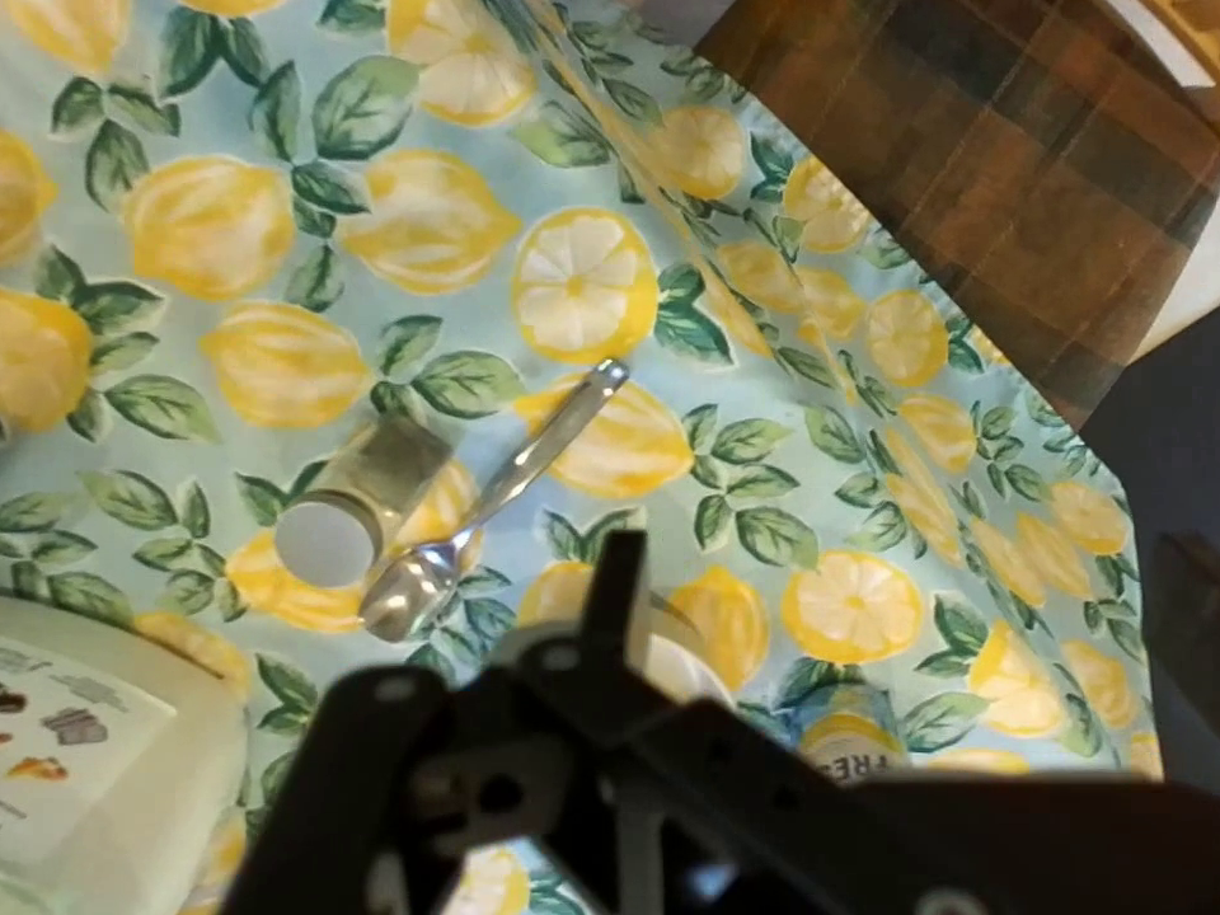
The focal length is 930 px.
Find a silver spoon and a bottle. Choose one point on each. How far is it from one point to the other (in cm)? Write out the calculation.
Silver spoon: at (404, 595), depth ≈ 49.5 cm
Bottle: at (343, 519), depth ≈ 39.1 cm
Offset across the image ≈ 4.8 cm
Depth offset = 49.5 - 39.1 = 10.4 cm
Straight-line distance = √(offset across the image² + depth offset²) = √(4.8² + 10.4²) = 11.5 cm
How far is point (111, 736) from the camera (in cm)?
45.3
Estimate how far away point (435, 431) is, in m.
0.485
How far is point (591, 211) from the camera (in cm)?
44.4
